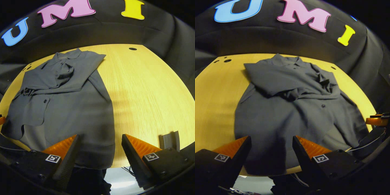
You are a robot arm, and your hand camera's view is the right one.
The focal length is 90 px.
Question: From this vantage point, how far off is the yellow wooden table at pixel (208, 103)?
A. 11.2 centimeters
B. 7.1 centimeters
C. 28.3 centimeters
D. 17.8 centimeters
Answer: D

Question: From this vantage point, how far off is the spot at (256, 124)?
A. 31.3 centimeters
B. 18.6 centimeters
C. 11.1 centimeters
Answer: B

Question: From this vantage point, how far off is the spot at (275, 91)?
A. 25.7 centimeters
B. 11.5 centimeters
C. 17.2 centimeters
Answer: A

